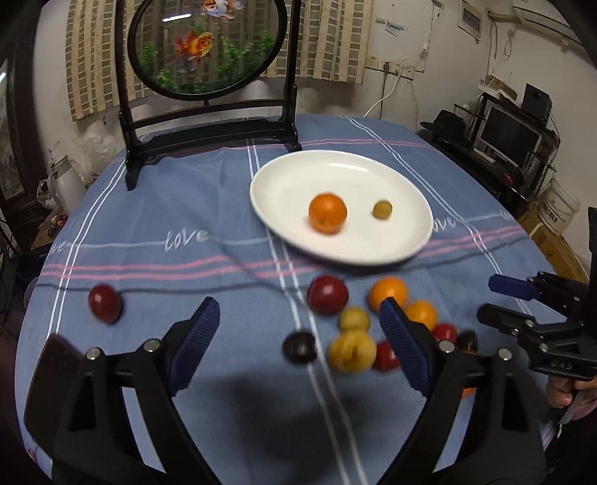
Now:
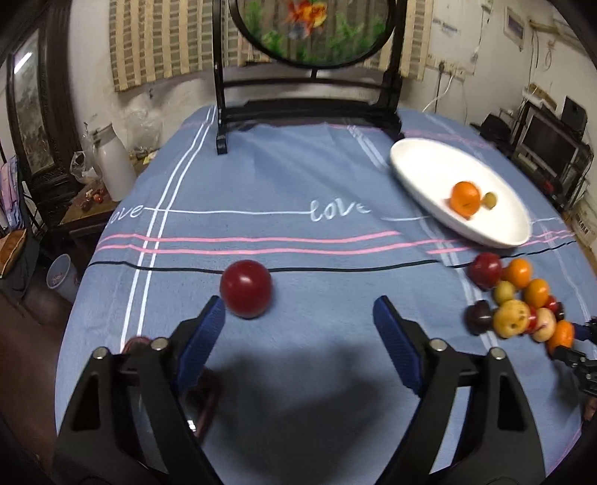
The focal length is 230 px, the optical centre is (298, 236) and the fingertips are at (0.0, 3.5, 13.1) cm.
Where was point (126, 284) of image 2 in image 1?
[51, 301]
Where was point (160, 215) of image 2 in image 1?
[74, 249]
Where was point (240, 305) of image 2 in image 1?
[97, 315]
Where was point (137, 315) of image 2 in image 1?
[56, 324]
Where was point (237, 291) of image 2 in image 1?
[94, 305]
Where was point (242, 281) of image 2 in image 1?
[96, 298]
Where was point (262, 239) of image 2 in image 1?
[128, 266]
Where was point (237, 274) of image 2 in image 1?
[94, 293]
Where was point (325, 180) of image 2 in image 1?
[186, 210]
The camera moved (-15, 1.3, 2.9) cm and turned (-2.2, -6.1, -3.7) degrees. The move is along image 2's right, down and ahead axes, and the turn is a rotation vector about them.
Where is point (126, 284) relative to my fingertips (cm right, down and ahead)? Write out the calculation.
Same point in image 1: (51, 301)
Lens distortion: too large to triangulate
Depth by eye ≈ 15.9 cm
Right of the camera ≈ -15.3 cm
Down from the camera ≈ 4.3 cm
Offset = (right, down, depth) - fingertips = (-15.3, 4.3, 15.9) - (0.0, 3.5, 13.1) = (-15.3, 0.8, 2.8) cm
Would the fingertips close on that exact spot? no
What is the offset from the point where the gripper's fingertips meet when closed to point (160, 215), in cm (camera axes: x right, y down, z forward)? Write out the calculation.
Same point in image 1: (74, 249)
Lens distortion: too large to triangulate
Depth by eye ≈ 21.5 cm
Right of the camera ≈ -14.9 cm
Down from the camera ≈ -2.2 cm
Offset = (right, down, depth) - fingertips = (-14.9, -2.2, 21.5) - (0.0, 3.5, 13.1) = (-14.9, -5.7, 8.4) cm
Would the fingertips close on that exact spot? no
